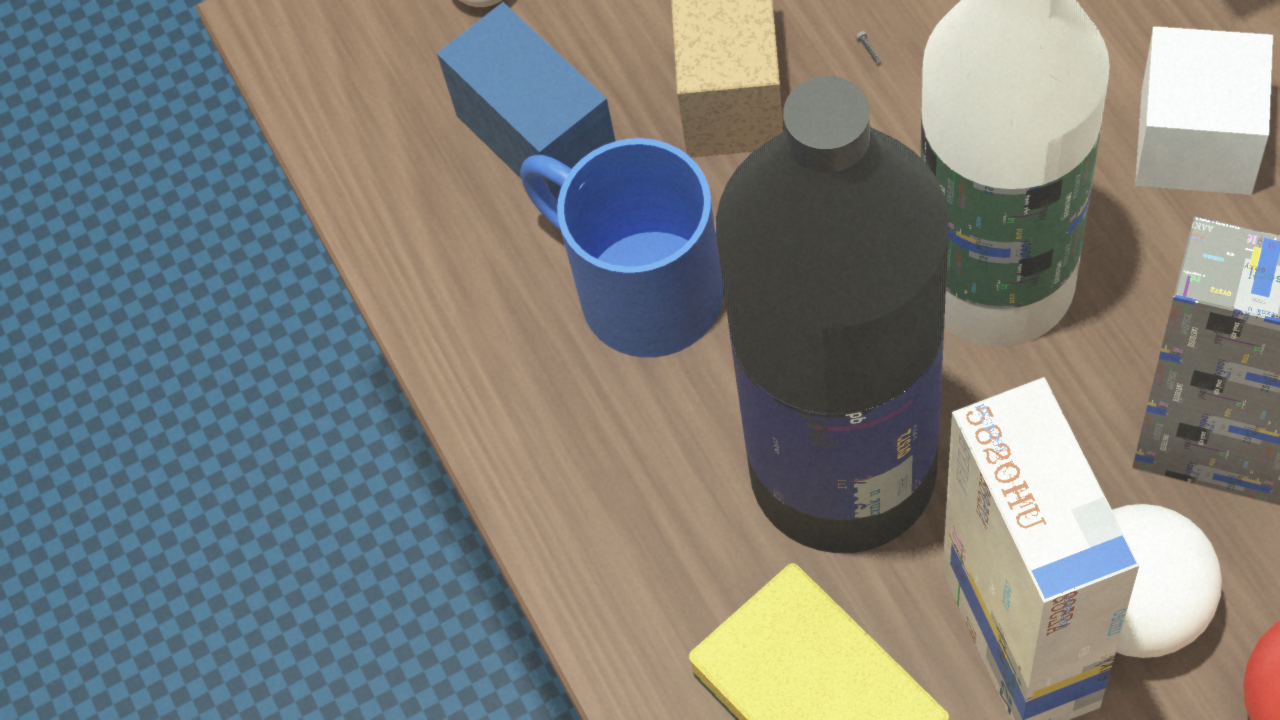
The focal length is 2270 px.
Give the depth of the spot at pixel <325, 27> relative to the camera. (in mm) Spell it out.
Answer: One thousand two hundred six millimetres
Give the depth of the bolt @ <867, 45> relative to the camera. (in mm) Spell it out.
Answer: One thousand one hundred sixty-three millimetres
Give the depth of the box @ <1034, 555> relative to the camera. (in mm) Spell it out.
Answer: Eight hundred fifty millimetres
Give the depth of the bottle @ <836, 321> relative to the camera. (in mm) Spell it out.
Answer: Eight hundred thirty-eight millimetres
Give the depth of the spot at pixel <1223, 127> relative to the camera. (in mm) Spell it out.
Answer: One thousand sixty-two millimetres
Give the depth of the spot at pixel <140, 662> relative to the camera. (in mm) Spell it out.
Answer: One thousand seven hundred seventy-four millimetres
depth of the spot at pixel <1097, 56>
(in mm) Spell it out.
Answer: Nine hundred eighteen millimetres
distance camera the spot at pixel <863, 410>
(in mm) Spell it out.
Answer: Nine hundred eight millimetres
